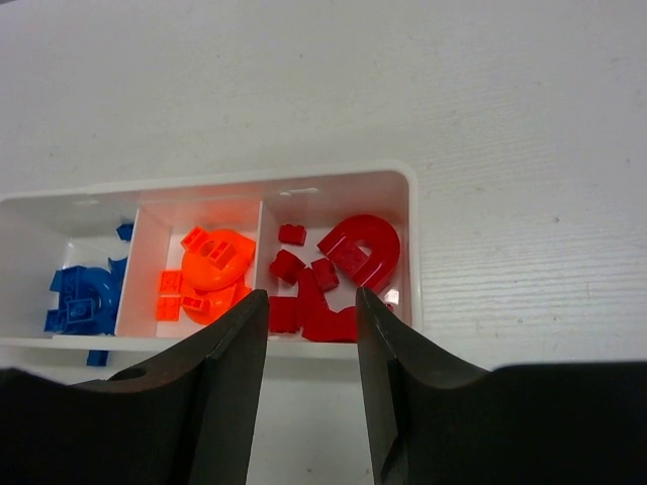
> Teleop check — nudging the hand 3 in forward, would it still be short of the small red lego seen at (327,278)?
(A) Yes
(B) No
(B) No
